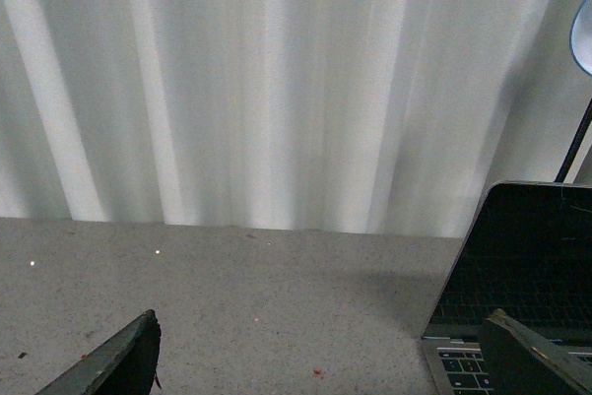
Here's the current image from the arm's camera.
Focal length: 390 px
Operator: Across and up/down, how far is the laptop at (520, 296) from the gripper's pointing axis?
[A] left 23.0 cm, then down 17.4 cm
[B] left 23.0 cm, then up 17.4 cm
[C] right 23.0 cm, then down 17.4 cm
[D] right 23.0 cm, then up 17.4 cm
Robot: [C] right 23.0 cm, then down 17.4 cm
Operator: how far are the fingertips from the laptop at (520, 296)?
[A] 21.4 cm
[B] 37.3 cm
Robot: [B] 37.3 cm
